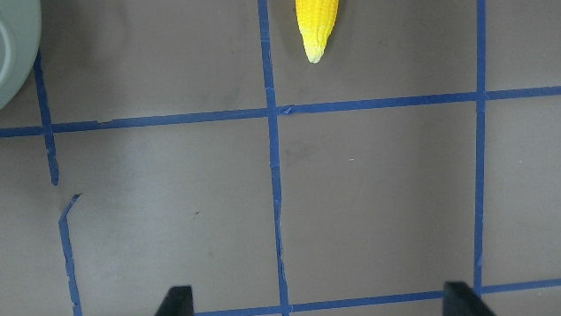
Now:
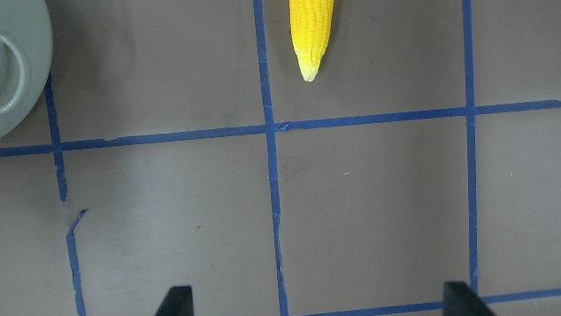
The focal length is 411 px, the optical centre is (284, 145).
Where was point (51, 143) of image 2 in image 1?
[42, 125]
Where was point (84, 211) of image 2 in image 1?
[77, 195]
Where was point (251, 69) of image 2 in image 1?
[253, 49]
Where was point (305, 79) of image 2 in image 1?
[310, 60]
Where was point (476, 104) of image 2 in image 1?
[487, 89]
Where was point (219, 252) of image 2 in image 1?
[217, 239]
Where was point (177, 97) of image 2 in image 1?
[174, 78]
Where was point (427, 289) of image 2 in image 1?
[431, 278]
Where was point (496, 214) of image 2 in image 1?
[504, 203]
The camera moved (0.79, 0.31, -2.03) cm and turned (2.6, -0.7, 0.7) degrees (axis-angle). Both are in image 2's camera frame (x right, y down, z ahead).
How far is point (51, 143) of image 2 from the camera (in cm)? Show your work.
Same point in image 1: (42, 125)
Lens distortion: small
With the camera's turn undone = (42, 125) rotated by (-2.6, 0.7, -0.7) degrees = (49, 147)
Shift in y = 147 - 143 = 4 px, too small to triangulate
Depth by eye ≈ 46.8 cm
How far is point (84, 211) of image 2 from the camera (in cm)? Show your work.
Same point in image 1: (77, 195)
Lens distortion: small
With the camera's turn undone = (77, 195) rotated by (-2.6, 0.7, -0.7) degrees = (83, 216)
Shift in y = 216 - 211 = 5 px, too small to triangulate
Depth by eye ≈ 47.9 cm
